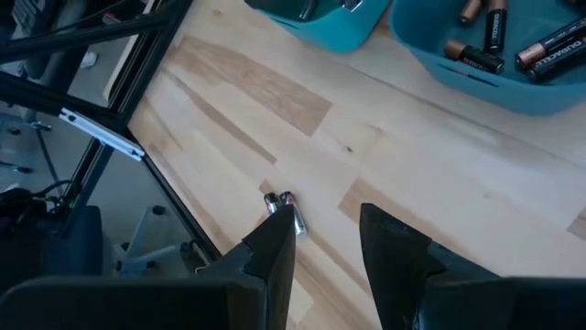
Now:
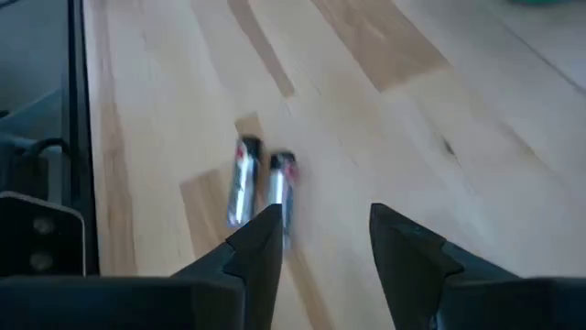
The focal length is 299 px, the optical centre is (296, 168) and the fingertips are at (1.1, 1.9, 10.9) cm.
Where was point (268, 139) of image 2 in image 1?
[276, 190]
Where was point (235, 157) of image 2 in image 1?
[267, 206]
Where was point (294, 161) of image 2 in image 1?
[291, 195]
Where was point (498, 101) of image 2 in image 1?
[360, 112]
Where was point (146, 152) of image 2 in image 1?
[230, 224]
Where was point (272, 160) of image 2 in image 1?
[281, 199]
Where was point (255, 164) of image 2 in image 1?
[276, 205]
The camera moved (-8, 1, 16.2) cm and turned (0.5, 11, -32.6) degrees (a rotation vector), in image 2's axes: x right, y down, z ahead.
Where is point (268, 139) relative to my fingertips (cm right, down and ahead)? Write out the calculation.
Match in image 1: (276, 190)
Lens distortion: small
With the camera's turn undone = (276, 190) rotated by (-0.5, -11, 32.6) degrees = (210, 162)
Parallax in x = 210 − 268 = -58 px
Pixels from centre = 210 − 296 = -86 px
Depth = (focal length × move right − pixels from centre × move ahead) / parallax = (299 × (-8) − (-86) × 16.2) / (-58) = (-2392 − (-1393.2)) / (-58) = -998.8 / (-58) = 17.2 cm
Right of the camera = (x − centre x) × depth / focal length = (268 − 296) × 17.2 / 299 = -1.6 cm
Down from the camera = (y − centre y) × depth / focal length = (139 − 168) × 17.2 / 299 = -1.7 cm
From the fingertips = (right, down, depth) − fingertips = (-1.6, -1.7, 17.2) − (1.1, 1.9, 10.9) = (-2.7, -3.6, 6.3) cm
Would closing now pinch that exact spot? no
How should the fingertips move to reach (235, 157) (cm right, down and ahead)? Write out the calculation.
Match in image 1: (267, 206)
Lens distortion: small
With the camera's turn undone = (267, 206) rotated by (-0.5, -11, 32.6) degrees = (193, 171)
Parallax in x = 193 − 235 = -42 px
Pixels from centre = 193 − 296 = -103 px
Depth = (focal length × move right − pixels from centre × move ahead) / parallax = (299 × (-8) − (-103) × 16.2) / (-42) = (-2392 − (-1668.6)) / (-42) = -723.4 / (-42) = 17.2 cm
Right of the camera = (x − centre x) × depth / focal length = (235 − 296) × 17.2 / 299 = -3.5 cm
Down from the camera = (y − centre y) × depth / focal length = (157 − 168) × 17.2 / 299 = -0.6 cm
From the fingertips = (right, down, depth) − fingertips = (-3.5, -0.6, 17.2) − (1.1, 1.9, 10.9) = (-4.6, -2.5, 6.3) cm
Would closing now pinch that exact spot? no
